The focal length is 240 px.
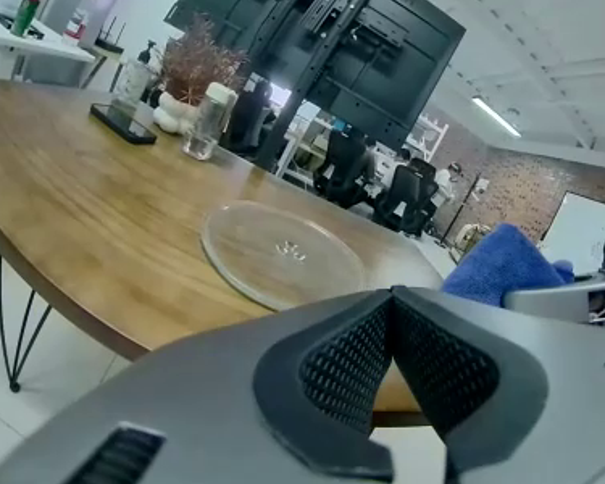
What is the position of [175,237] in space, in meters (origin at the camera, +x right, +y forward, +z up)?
(-0.147, 0.292, 0.000)

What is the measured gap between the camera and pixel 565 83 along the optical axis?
131.9 cm

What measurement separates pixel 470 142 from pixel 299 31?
14.309ft

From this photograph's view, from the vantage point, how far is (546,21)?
2.784 ft

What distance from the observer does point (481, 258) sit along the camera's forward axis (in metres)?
0.197

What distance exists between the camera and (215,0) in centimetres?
73.6

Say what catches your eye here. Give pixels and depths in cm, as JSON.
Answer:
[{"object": "plate", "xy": [283, 252], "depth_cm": 36.7}]

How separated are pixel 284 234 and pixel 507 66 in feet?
11.895

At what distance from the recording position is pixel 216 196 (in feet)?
1.423

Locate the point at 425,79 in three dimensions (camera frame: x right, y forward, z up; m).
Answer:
(0.476, 0.763, 0.665)

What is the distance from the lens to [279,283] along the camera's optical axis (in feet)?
1.013

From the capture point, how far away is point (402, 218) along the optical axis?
2.510 metres

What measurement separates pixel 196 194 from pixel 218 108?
0.677 ft

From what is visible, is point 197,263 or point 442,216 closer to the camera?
point 197,263

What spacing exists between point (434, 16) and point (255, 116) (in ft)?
5.338

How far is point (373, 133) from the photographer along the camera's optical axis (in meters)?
0.847

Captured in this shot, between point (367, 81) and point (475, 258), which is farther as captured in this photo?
point (367, 81)

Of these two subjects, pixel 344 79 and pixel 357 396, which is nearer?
pixel 357 396
